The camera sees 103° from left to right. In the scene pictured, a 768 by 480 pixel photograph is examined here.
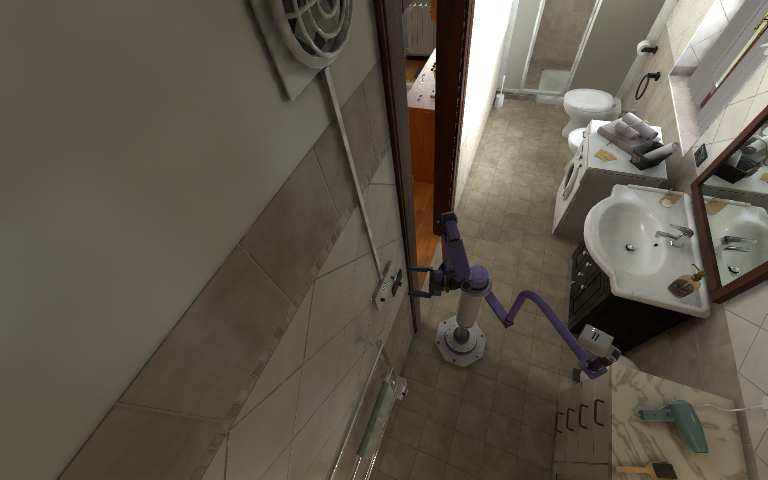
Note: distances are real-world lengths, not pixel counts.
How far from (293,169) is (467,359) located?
2.087 meters

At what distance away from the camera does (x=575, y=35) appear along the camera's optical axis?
3.928m

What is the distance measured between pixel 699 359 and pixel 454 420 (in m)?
1.358

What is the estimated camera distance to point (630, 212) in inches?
76.58

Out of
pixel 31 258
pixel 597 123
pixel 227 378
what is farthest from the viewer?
pixel 597 123

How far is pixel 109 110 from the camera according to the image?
282 mm

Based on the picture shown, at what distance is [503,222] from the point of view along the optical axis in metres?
2.921

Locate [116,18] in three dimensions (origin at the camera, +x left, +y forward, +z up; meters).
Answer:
(0.236, 0.271, 0.196)

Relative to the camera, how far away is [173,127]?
33.8cm

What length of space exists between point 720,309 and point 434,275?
1431mm

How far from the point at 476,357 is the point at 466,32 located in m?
2.011

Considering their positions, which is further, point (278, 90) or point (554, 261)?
point (554, 261)

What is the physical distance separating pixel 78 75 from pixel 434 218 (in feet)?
8.452

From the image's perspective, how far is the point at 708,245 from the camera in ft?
5.193

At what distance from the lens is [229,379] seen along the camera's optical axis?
1.715 feet

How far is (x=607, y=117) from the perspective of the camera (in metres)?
3.114

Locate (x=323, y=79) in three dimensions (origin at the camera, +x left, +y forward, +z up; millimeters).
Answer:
(110, 554, 291)

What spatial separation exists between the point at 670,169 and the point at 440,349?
6.921 ft

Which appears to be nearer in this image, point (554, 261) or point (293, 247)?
point (293, 247)

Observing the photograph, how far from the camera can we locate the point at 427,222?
303.1 cm

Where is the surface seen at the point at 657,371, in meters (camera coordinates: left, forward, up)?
(-1.590, 1.779, -0.764)

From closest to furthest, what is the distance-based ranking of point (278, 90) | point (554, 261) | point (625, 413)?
point (278, 90) → point (625, 413) → point (554, 261)

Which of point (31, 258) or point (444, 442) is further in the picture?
point (444, 442)
